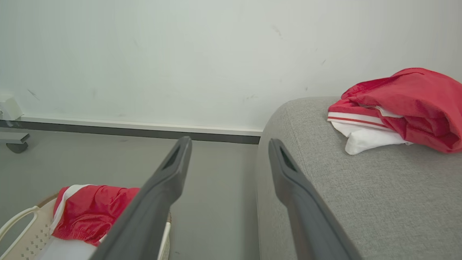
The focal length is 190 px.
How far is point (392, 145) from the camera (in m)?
0.266
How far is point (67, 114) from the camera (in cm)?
77.9
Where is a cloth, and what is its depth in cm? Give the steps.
Location: (90, 205)
Endpoints: (87, 242), (99, 185)
Apparent size = √((99 − 87)² + (242 − 185)²) = 58 px
True size ≈ 13.2 cm
Distance from the camera = focal length × true size / apparent size = 190 × 13.2 / 58 = 43.2 cm
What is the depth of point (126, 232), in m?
0.060
